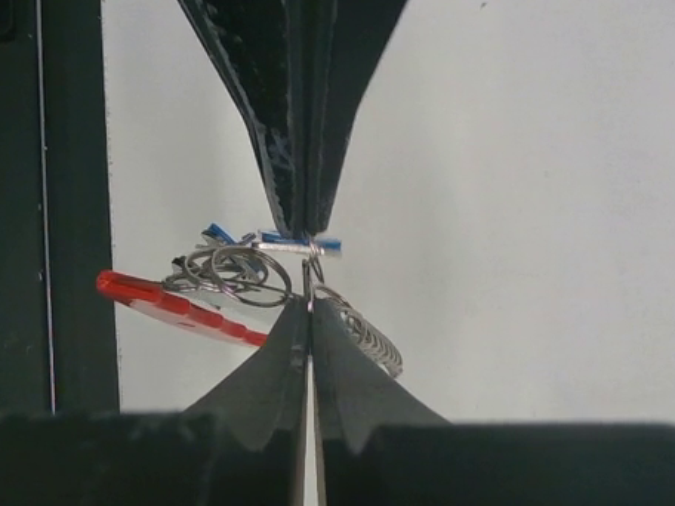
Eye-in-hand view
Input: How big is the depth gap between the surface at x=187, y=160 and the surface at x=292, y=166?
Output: About 0.232 m.
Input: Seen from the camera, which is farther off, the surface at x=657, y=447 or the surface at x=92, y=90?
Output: The surface at x=92, y=90.
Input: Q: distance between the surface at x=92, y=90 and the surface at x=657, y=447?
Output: About 0.367 m.
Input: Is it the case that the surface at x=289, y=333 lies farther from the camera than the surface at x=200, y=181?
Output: Nope.
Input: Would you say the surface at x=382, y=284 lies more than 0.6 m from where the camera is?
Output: Nope.
